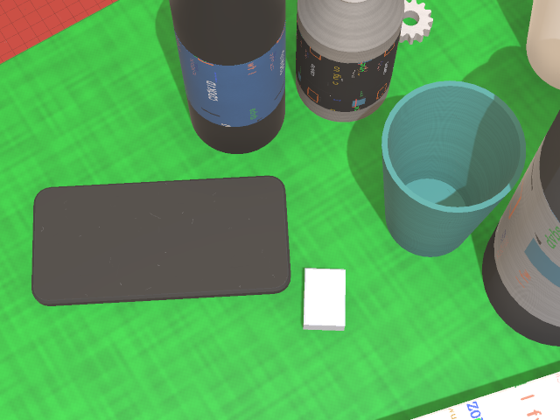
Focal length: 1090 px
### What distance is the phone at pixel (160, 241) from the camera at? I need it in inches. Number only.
25.5

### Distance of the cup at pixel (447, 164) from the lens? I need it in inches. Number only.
25.4

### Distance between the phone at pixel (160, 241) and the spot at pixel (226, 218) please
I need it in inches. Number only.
1.6

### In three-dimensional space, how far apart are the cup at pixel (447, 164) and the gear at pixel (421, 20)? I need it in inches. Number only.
4.3

